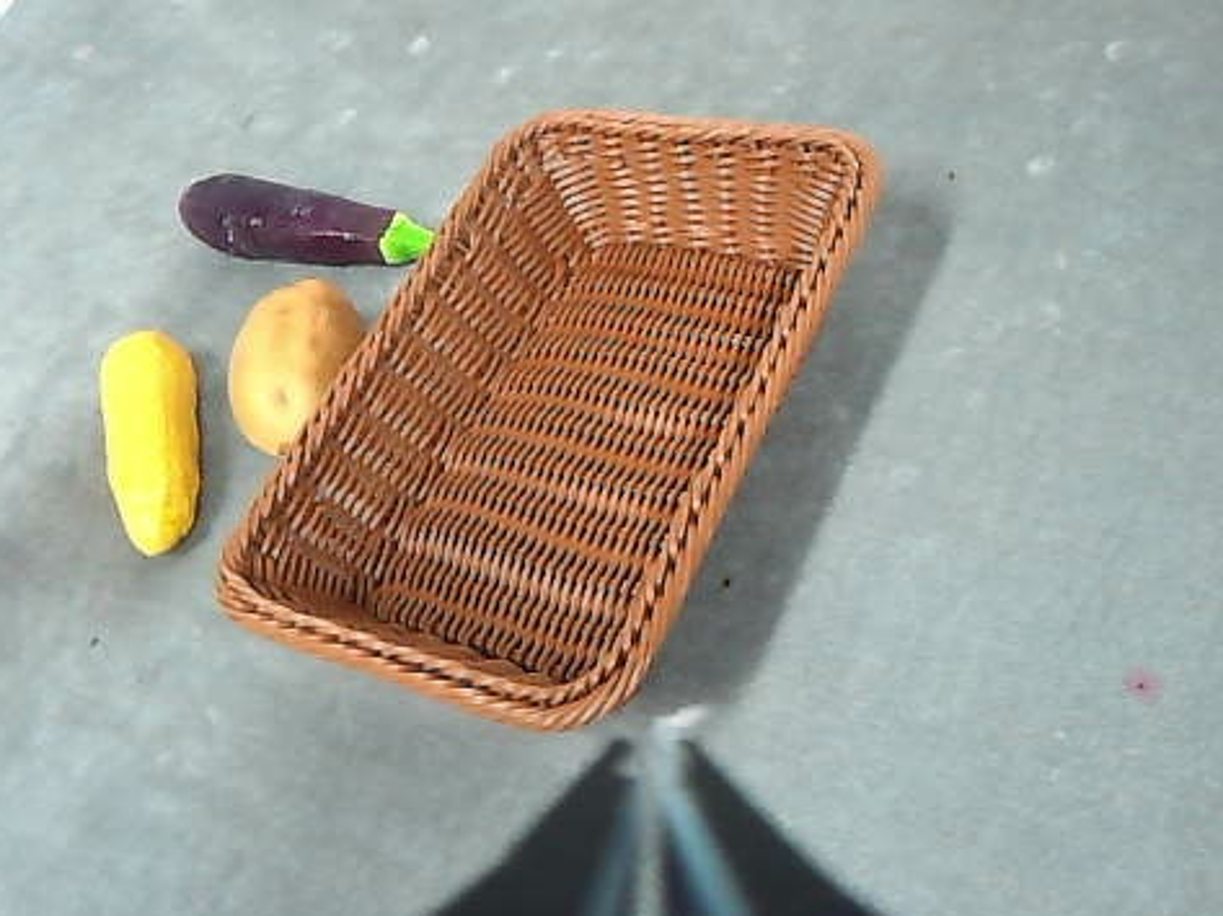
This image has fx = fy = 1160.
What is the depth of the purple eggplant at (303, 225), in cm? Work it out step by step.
Physical size ≈ 3.9 cm
Edge pixels: (297, 260), (311, 189)
Apparent size = √((311 − 297)² + (260 − 189)²) = 72 px
Distance = focal length × physical size / apparent size = 1160 × 3.9 / 72 = 62.8 cm
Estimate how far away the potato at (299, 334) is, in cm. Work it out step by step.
Physical size ≈ 8.3 cm
Edge pixels: (240, 425), (332, 285)
Apparent size = √((332 − 240)² + (425 − 285)²) = 168 px
Distance = focal length × physical size / apparent size = 1160 × 8.3 / 168 = 57.3 cm
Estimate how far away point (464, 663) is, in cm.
43.4
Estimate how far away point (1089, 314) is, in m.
0.49
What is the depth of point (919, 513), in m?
0.47
